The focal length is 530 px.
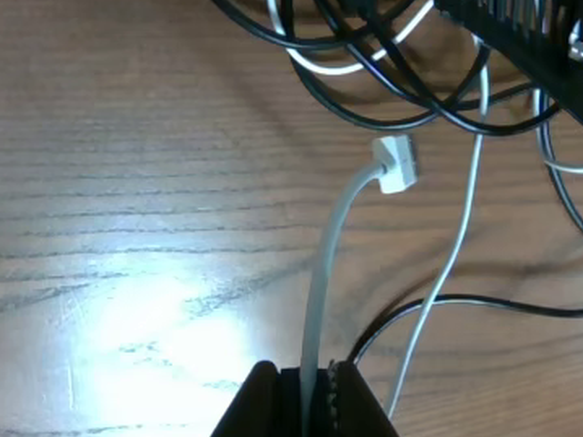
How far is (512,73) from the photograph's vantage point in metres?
0.26

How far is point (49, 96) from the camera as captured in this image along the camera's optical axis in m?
0.20

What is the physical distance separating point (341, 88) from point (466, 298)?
0.438ft

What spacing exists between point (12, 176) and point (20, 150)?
11mm

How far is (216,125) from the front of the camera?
0.730ft

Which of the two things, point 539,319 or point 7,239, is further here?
point 539,319

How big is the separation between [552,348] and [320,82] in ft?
0.72

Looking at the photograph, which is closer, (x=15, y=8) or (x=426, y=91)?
(x=15, y=8)

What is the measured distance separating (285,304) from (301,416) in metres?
0.17

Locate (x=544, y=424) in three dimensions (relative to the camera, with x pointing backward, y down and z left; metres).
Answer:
(-0.331, 0.131, -0.161)

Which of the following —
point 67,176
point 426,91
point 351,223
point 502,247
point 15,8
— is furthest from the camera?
point 502,247

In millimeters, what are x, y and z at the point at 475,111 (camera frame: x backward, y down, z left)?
(-255, -53, -90)

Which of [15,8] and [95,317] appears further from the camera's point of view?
[95,317]

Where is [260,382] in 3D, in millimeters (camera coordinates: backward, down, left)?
(-83, 26, 5)

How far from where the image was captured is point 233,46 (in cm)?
21.5

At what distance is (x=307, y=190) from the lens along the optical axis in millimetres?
242

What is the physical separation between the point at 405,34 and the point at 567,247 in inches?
6.29

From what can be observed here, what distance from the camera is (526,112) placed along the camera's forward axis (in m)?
0.26

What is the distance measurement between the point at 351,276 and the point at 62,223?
13.3 cm

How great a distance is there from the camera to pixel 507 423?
0.32 metres

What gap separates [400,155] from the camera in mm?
246

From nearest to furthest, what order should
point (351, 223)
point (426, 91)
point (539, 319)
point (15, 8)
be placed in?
point (15, 8), point (426, 91), point (351, 223), point (539, 319)

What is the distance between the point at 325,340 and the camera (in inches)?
10.54
